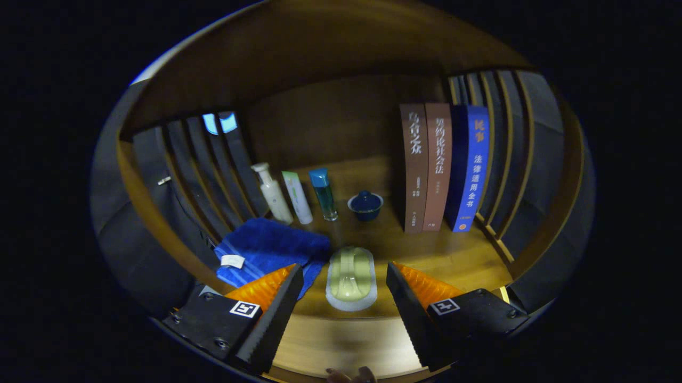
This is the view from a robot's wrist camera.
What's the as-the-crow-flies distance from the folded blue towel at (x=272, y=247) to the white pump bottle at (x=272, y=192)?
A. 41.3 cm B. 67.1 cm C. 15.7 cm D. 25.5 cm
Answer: C
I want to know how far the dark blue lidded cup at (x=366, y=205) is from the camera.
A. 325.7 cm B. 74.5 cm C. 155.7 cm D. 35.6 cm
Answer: D
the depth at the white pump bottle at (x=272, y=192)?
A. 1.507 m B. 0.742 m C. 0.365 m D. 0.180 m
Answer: C
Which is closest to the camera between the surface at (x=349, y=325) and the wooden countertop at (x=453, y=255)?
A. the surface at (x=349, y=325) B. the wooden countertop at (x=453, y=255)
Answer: A
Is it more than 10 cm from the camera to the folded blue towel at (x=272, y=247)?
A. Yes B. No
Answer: A
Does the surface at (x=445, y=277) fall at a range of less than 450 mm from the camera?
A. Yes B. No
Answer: A
